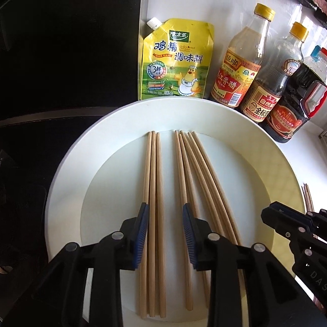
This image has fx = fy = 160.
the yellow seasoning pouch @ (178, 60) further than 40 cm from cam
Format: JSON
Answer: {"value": false}
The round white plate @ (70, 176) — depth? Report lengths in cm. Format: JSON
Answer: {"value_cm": 13.5}
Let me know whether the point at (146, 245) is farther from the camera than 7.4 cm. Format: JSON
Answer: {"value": true}
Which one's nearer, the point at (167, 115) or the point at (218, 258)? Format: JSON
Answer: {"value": "point at (218, 258)"}
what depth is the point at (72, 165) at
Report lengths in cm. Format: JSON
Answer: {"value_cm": 13.5}
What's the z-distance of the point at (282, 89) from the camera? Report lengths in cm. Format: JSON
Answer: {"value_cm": 20.2}
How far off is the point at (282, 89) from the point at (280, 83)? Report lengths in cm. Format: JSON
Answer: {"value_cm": 1.6}
